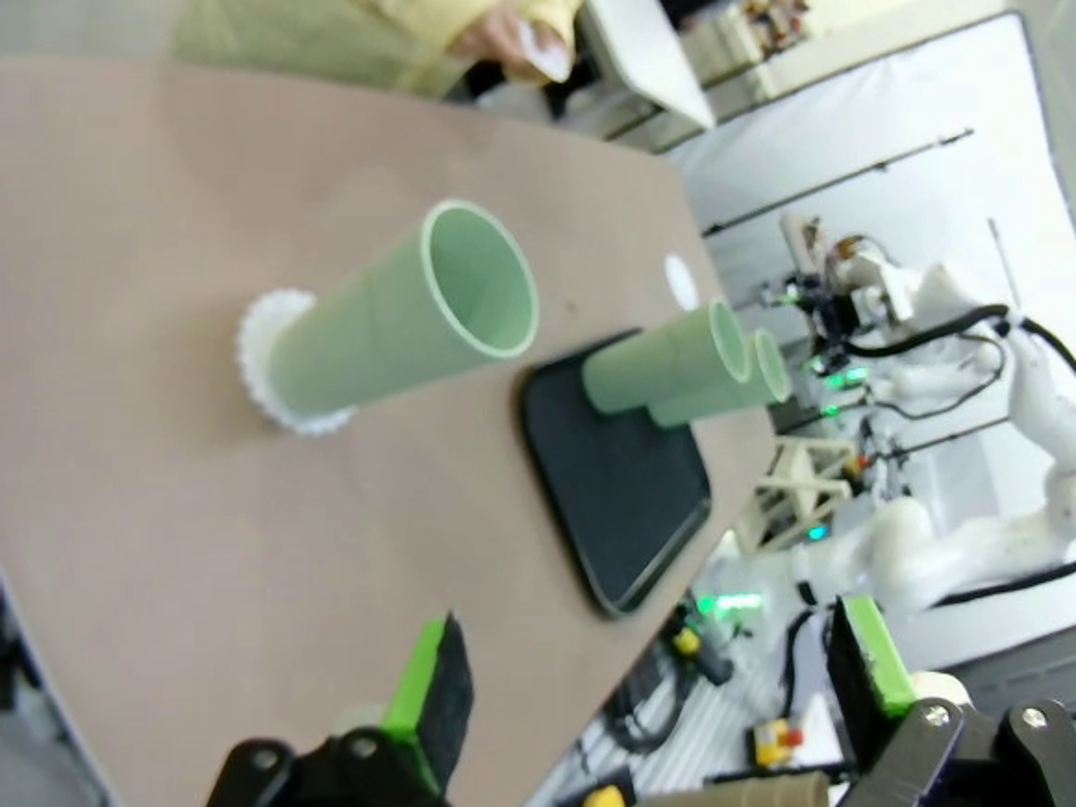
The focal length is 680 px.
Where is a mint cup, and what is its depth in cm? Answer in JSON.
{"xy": [384, 337], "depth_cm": 33.3}
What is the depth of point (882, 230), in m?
2.950
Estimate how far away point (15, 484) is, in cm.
23.7
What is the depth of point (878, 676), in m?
0.098
